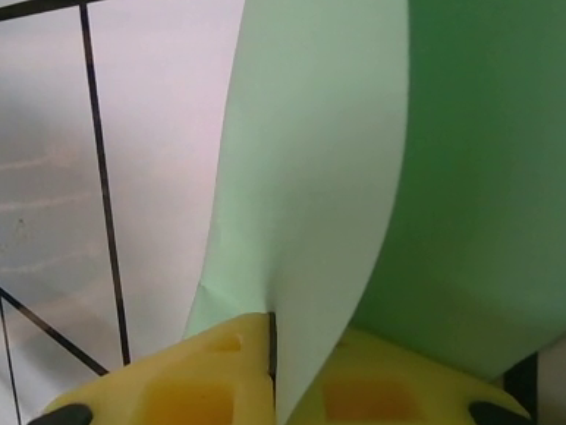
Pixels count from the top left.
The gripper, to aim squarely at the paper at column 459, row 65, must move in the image up.
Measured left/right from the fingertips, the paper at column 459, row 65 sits 1.9 centimetres to the right.
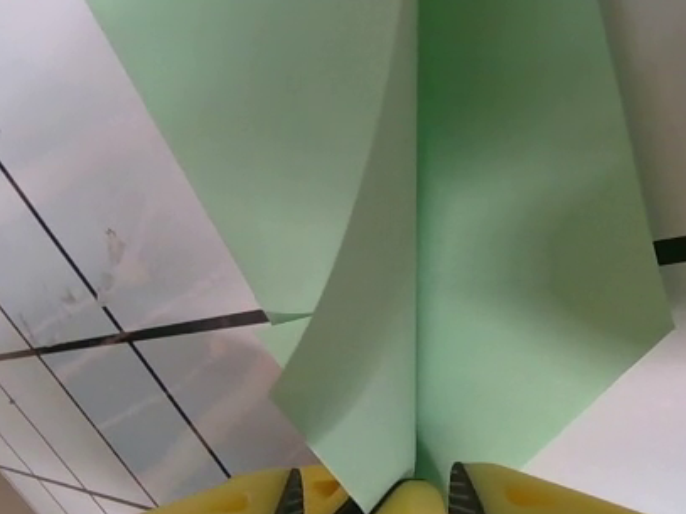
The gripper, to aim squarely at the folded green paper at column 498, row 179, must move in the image up.
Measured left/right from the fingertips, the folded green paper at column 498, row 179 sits 1.8 centimetres to the right.
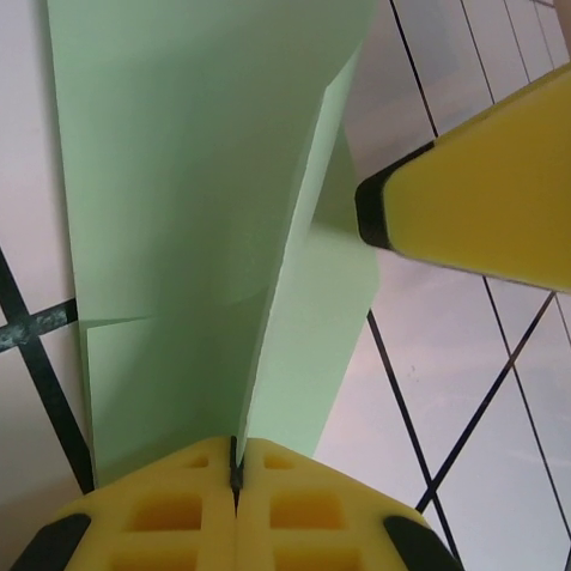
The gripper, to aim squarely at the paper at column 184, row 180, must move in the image up.
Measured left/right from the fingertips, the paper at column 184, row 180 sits 1.2 centimetres to the left.
